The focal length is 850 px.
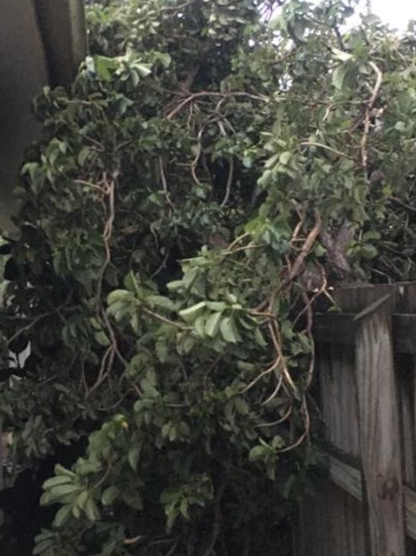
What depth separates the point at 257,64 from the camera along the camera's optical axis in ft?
13.2

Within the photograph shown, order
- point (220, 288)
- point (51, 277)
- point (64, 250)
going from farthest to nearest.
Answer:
point (51, 277) > point (64, 250) > point (220, 288)

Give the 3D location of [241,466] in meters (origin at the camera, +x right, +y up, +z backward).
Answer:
(0.13, -0.76, -3.46)

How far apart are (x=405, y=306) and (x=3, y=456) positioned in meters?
5.64

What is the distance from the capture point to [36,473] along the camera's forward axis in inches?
194

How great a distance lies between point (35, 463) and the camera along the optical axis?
16.1 ft

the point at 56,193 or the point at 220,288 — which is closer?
the point at 220,288

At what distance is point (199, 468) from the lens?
339 centimetres

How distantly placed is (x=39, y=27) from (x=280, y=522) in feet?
8.03

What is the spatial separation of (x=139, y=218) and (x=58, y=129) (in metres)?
0.59

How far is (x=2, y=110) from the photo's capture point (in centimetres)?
511

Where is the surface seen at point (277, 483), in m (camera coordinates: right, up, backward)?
(0.27, -0.80, -3.37)

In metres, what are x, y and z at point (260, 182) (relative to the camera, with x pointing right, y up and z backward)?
(0.17, 0.32, -2.83)

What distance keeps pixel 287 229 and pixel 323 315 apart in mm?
691

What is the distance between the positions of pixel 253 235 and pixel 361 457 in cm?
80

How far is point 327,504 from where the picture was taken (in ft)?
11.6

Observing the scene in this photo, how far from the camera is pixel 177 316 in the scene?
303cm

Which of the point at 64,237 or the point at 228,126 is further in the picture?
the point at 228,126

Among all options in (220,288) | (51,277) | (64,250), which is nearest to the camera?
(220,288)

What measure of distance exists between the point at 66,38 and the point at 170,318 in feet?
4.48

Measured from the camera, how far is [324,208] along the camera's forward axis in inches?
119

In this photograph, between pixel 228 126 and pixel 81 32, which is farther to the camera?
pixel 228 126

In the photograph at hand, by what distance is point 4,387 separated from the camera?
4.07 metres
